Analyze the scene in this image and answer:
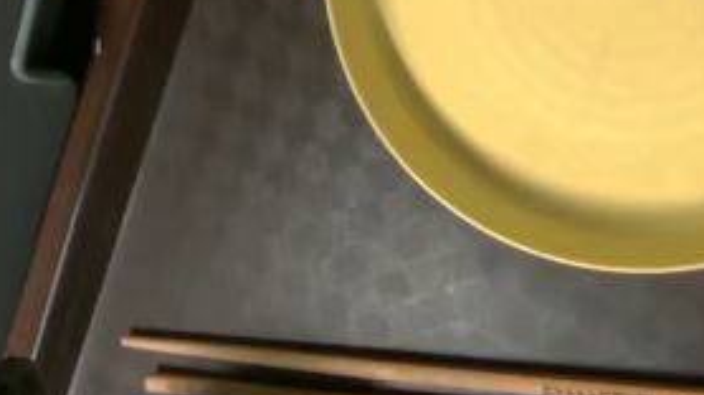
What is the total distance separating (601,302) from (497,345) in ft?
0.127

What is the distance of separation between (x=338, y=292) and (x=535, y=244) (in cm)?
7.9

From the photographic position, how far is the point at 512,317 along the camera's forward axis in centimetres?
27.2

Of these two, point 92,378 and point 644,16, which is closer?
point 644,16

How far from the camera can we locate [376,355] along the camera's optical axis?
0.296m

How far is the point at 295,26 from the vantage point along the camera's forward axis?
11.19 inches

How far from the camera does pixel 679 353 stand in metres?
0.252

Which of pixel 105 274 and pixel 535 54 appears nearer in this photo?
pixel 535 54

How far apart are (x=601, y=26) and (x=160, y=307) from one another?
197 mm

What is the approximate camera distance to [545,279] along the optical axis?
0.870ft

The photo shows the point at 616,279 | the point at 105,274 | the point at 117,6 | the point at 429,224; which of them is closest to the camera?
the point at 616,279

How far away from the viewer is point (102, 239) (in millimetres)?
335

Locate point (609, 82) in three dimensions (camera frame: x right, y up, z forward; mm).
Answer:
(79, 35, 243)

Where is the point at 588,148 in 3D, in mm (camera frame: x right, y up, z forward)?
(74, 15, 249)

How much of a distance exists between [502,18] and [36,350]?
237 millimetres

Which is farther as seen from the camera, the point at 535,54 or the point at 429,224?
the point at 429,224

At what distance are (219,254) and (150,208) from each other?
0.033 m

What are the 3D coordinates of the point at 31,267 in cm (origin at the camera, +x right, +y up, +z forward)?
(-12.8, -2.7, 35.2)

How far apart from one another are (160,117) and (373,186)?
8.7cm

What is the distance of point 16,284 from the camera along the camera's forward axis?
1.169 feet

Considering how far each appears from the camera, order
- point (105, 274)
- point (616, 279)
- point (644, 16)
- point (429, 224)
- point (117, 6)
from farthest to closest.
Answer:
point (105, 274)
point (117, 6)
point (429, 224)
point (616, 279)
point (644, 16)

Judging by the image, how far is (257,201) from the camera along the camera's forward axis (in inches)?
11.96

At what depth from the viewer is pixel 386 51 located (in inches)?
10.43
